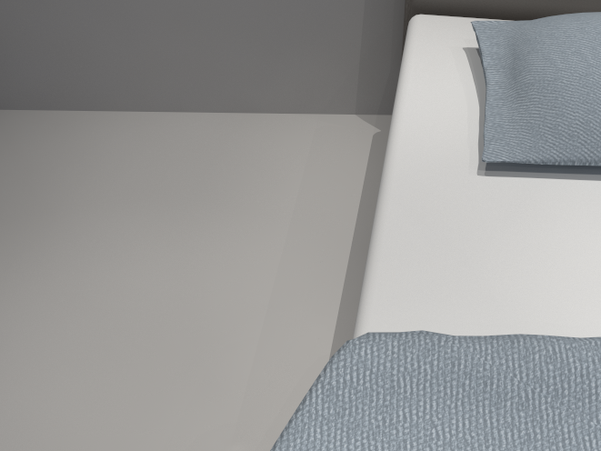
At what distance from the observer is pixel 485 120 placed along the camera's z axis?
160cm

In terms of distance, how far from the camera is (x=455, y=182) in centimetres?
156

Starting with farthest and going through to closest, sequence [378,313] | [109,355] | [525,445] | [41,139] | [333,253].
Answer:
[41,139]
[333,253]
[109,355]
[378,313]
[525,445]

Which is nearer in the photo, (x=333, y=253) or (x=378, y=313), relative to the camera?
(x=378, y=313)

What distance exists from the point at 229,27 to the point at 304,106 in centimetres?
32

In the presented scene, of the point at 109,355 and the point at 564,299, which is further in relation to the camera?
the point at 109,355

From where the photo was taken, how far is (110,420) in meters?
1.72

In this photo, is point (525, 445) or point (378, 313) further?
point (378, 313)

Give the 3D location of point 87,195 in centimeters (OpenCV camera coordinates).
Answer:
(-57, -8, 219)

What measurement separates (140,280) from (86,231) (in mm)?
235

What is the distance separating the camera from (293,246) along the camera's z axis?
2036 mm

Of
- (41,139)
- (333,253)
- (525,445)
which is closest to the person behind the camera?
(525,445)

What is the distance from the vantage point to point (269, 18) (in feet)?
7.12

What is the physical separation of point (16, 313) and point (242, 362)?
0.57 meters

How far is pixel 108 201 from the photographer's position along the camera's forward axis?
218 centimetres

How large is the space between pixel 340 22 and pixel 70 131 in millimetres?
849

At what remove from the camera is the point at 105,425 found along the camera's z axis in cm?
171

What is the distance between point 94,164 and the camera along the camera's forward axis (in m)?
2.28

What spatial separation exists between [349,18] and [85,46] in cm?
74

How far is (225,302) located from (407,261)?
0.63 meters

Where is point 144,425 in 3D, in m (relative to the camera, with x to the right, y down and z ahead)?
(-0.33, 0.43, 1.71)

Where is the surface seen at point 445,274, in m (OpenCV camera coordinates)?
(0.25, 0.09, 1.41)

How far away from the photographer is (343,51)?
223 cm
